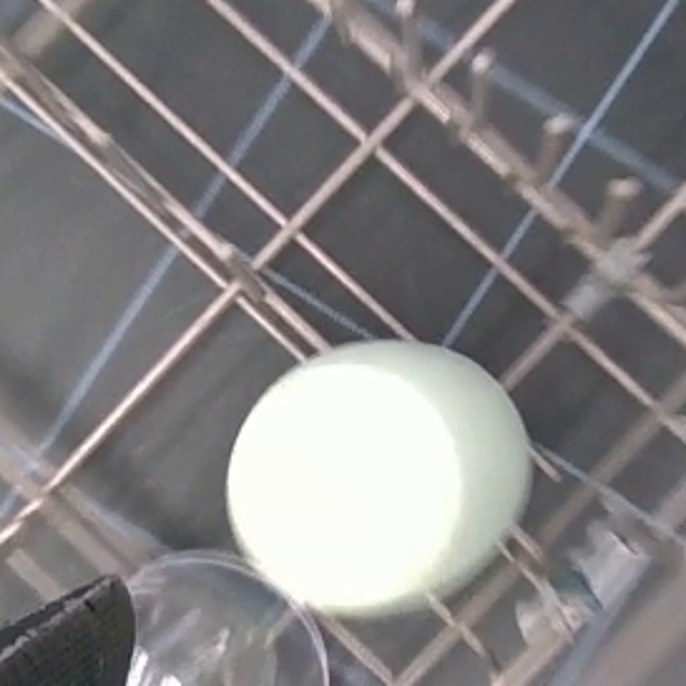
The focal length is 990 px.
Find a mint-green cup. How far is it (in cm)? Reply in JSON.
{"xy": [373, 473], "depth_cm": 21.5}
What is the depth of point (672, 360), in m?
0.363
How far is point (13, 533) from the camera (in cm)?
36.5
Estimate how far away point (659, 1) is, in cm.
36.3
